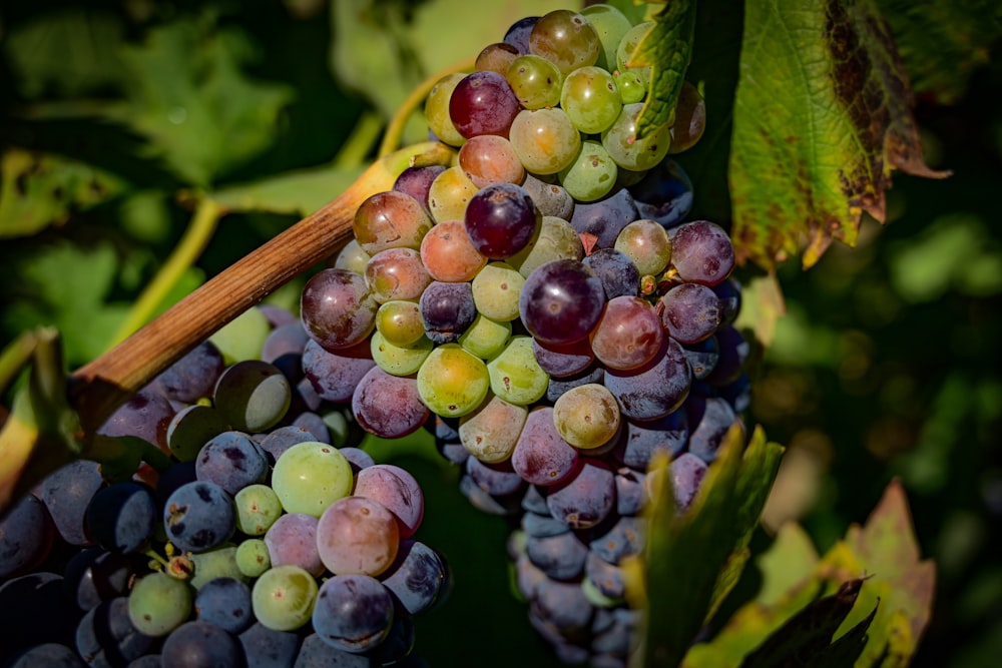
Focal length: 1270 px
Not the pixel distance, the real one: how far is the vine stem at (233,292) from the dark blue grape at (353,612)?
0.058 m
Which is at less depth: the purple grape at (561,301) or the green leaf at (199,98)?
the purple grape
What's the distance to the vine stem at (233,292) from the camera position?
0.218 m
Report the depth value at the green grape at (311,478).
0.218 m
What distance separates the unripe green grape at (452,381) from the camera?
0.222 m
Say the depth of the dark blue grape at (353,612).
0.209 m
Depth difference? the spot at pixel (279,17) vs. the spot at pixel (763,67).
0.108 m
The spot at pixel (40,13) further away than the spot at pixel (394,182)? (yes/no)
yes
